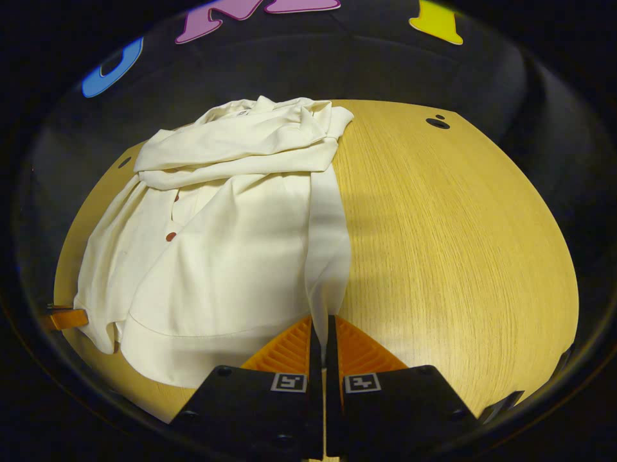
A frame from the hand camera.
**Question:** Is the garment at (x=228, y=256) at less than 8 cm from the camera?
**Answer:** no

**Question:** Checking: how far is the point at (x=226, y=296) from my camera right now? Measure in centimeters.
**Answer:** 15.8 cm from the camera.

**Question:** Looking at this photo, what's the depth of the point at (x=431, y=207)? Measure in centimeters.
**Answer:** Looks like 19.9 cm.

